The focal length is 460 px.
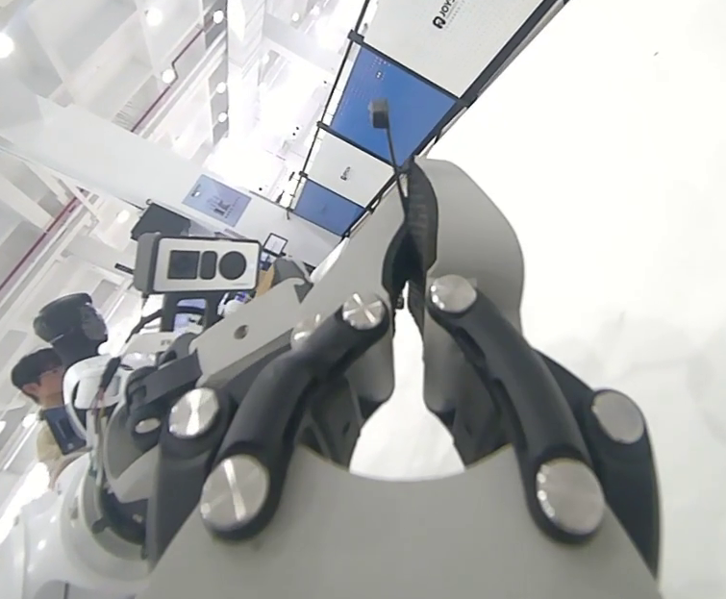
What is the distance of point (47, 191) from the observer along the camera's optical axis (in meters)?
7.27

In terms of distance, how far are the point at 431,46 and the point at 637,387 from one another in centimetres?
313.3

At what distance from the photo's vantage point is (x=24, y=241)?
7418mm

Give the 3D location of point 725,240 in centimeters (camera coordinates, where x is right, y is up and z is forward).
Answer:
(14.2, 2.2, 15.1)

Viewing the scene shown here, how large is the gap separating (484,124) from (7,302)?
27.801 ft

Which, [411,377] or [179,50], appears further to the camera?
[179,50]

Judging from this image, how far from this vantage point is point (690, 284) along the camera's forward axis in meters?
0.16

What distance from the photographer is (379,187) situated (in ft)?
15.16

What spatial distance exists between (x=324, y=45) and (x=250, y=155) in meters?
2.36

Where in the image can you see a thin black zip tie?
[393,157]

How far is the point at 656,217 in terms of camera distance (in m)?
0.19

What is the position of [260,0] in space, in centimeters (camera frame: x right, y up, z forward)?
(-181.1, 529.0, 691.4)

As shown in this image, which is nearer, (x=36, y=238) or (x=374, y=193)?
(x=374, y=193)

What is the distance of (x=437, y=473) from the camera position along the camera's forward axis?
1.004 ft

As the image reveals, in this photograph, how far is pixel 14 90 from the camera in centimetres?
542.3

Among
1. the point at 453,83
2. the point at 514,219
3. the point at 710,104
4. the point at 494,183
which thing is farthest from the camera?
the point at 453,83

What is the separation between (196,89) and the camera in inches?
293.72

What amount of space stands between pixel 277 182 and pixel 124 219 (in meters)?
2.46
